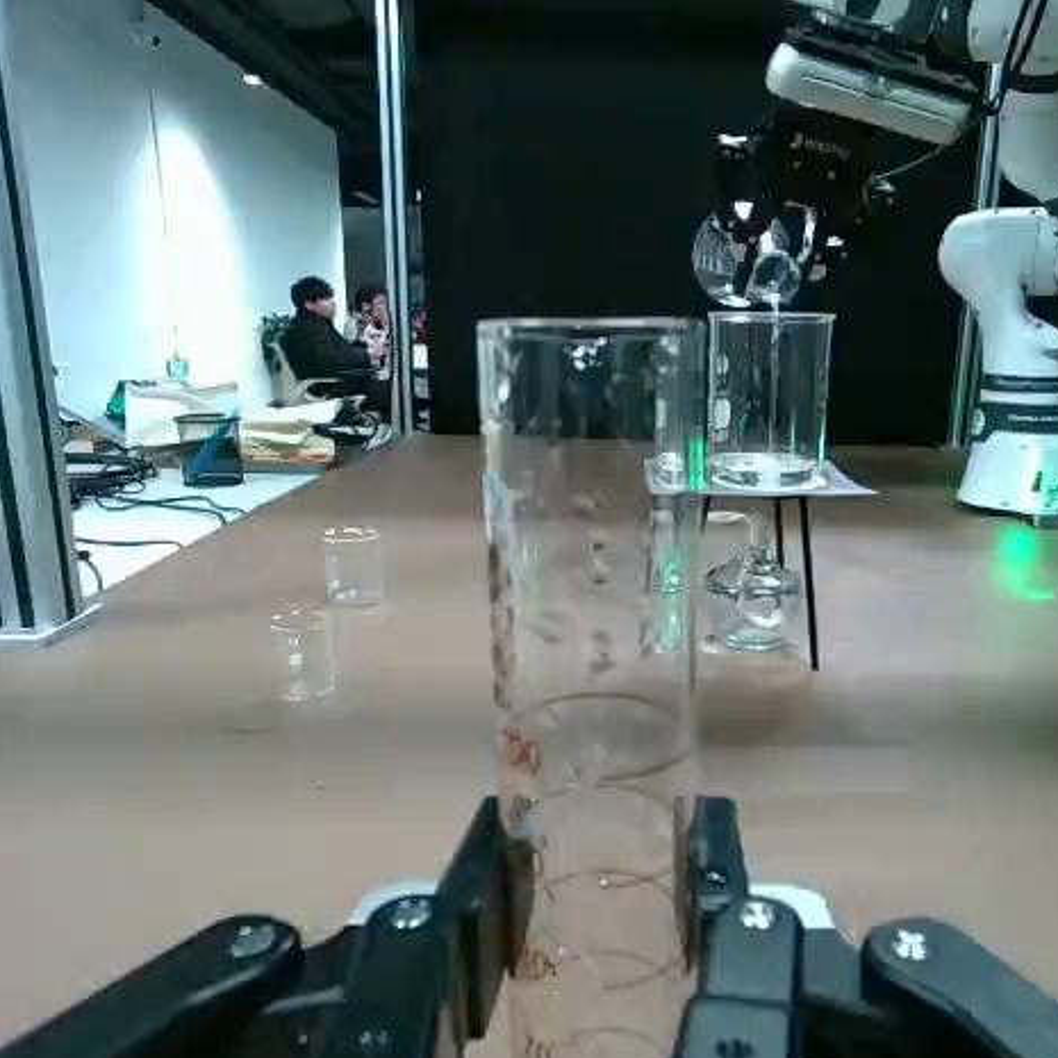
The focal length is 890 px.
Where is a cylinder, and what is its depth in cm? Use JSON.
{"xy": [590, 401], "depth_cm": 11.1}
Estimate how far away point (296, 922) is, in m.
0.35
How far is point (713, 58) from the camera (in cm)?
165.6
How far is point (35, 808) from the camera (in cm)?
43.1
